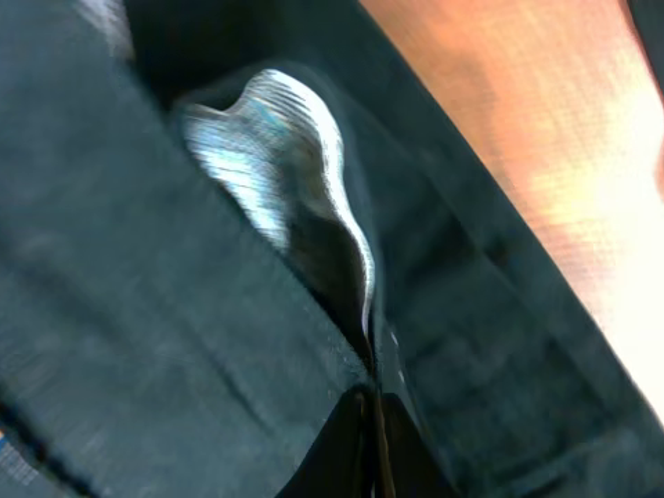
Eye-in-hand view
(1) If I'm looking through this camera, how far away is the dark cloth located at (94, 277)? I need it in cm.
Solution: 17.8 centimetres.
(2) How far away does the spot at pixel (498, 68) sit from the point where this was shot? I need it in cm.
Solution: 12.7 centimetres.
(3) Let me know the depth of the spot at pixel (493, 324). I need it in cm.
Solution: 14.9 centimetres.
